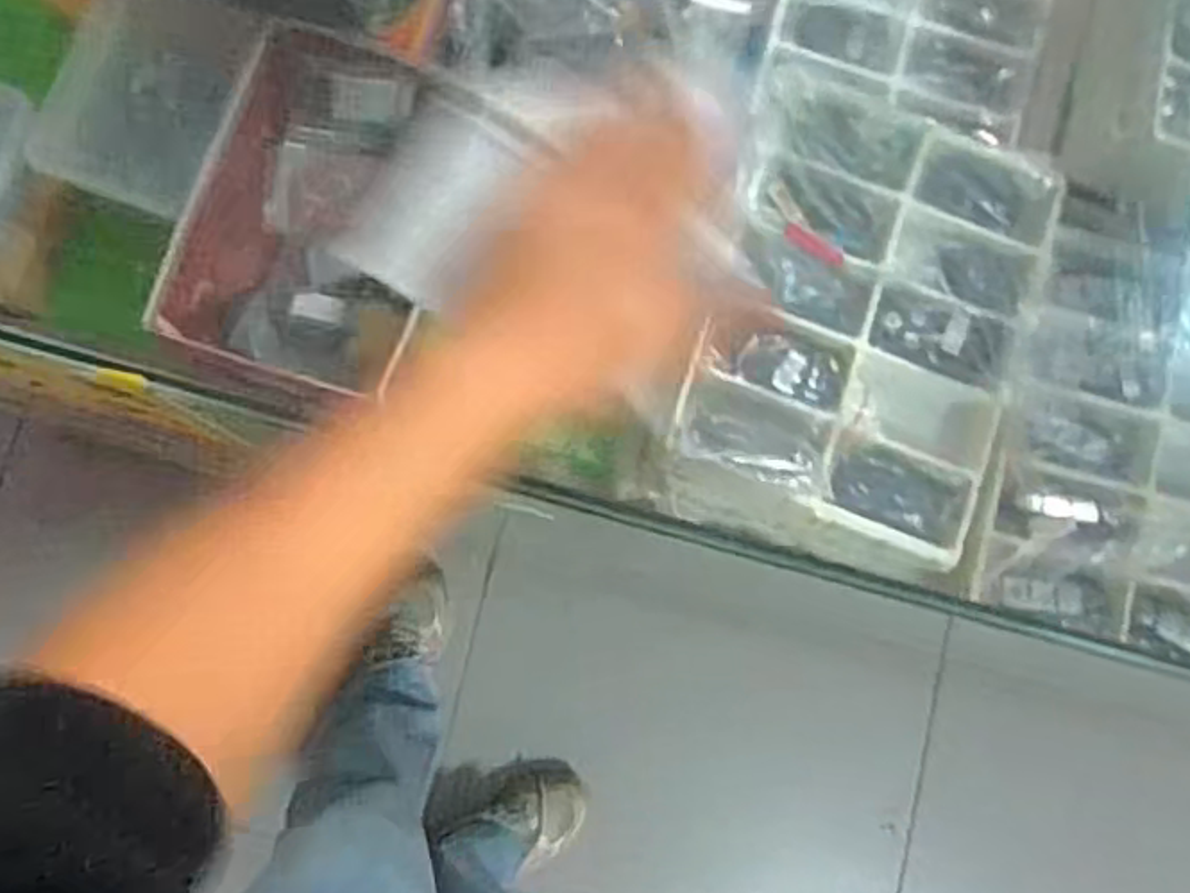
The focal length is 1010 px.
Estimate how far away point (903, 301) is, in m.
0.55
